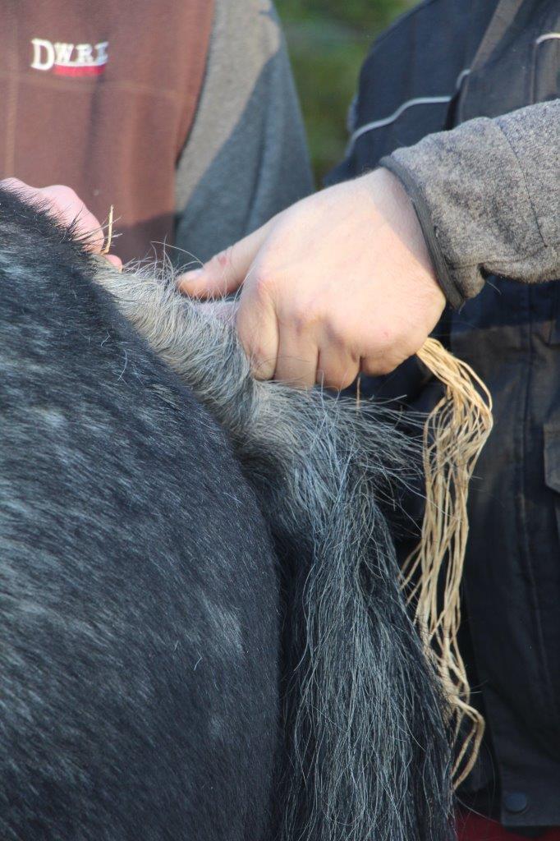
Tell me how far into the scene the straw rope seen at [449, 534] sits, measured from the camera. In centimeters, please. It's about 77.7 centimeters away.
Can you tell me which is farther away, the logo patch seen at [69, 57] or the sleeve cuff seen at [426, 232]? The logo patch is the farther one.
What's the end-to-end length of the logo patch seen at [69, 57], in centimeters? Somewhere around 6.1 centimeters.
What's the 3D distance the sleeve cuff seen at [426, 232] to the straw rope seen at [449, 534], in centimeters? Close to 18.8 centimeters.
